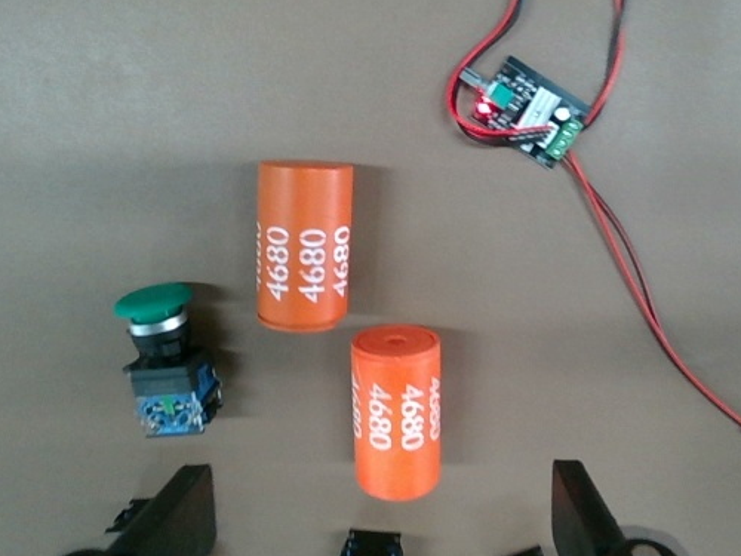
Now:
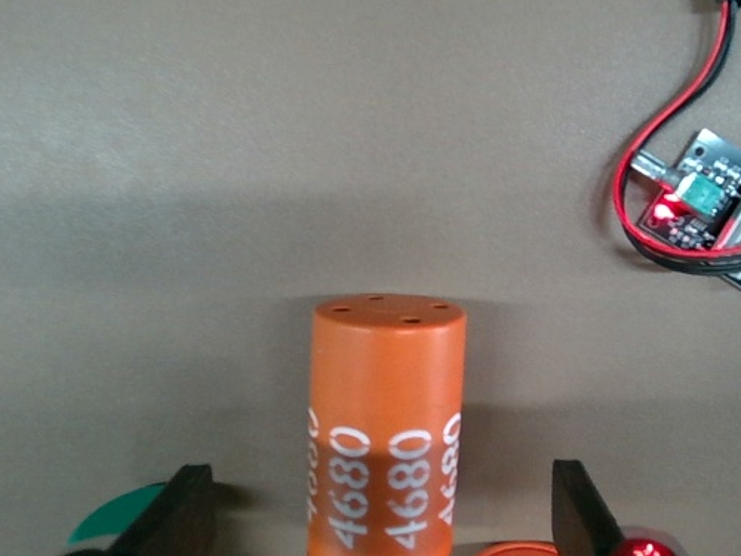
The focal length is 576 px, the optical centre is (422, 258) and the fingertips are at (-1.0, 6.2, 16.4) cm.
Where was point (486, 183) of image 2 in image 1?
[372, 88]
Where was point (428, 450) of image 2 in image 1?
[324, 243]
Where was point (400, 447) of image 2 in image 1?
[306, 238]
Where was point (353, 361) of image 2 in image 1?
[280, 187]
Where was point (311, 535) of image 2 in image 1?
[258, 298]
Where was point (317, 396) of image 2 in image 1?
[260, 212]
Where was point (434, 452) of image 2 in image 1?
[328, 246]
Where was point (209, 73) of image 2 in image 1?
[195, 13]
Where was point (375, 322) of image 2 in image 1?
[295, 165]
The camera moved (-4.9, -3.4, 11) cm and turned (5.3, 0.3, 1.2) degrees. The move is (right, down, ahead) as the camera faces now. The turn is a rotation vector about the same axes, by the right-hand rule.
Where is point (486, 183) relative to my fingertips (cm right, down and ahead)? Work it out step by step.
In image 1: (372, 88)
Lens distortion: small
Without the rotation = (372, 88) rotated by (-5.3, -0.3, -1.2) degrees = (367, 146)
Shift in x = 367 - 486 = -119 px
Pixels from centre = 367 - 422 = -55 px
Depth = (focal length * move right - pixels from centre * move ahead) / shift = (576 * (-4.9) - (-55) * 11) / (-119) = (-2822.4 - (-605)) / (-119) = -2217.4 / (-119) = 18.6 cm
Right of the camera = (x - centre x) * depth / focal length = (486 - 422) * 18.6 / 576 = 2.1 cm
Down from the camera = (y - centre y) * depth / focal length = (183 - 258) * 18.6 / 576 = -2.4 cm
Offset = (right, down, depth) - fingertips = (2.1, -2.4, 18.6) - (-1.0, 6.2, 16.4) = (3.1, -8.6, 2.2) cm
Between the fingers? no
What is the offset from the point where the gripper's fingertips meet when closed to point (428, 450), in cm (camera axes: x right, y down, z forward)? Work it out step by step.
In image 1: (324, 243)
Lens distortion: small
Without the rotation = (324, 243) rotated by (-5.3, -0.3, -1.2) degrees = (321, 298)
Shift in y = 298 - 450 = -152 px
Pixels from centre = 298 - 258 = 40 px
Depth = (focal length * move down - pixels from centre * move ahead) / shift = (576 * (-3.4) - 40 * 11) / (-152) = (-1958.4 - 440) / (-152) = -2398.4 / (-152) = 15.8 cm
Right of the camera = (x - centre x) * depth / focal length = (428 - 422) * 15.8 / 576 = 0.2 cm
Down from the camera = (y - centre y) * depth / focal length = (450 - 258) * 15.8 / 576 = 5.3 cm
Offset = (right, down, depth) - fingertips = (0.2, 5.3, 15.8) - (-1.0, 6.2, 16.4) = (1.2, -0.9, -0.6) cm
Between the fingers? yes
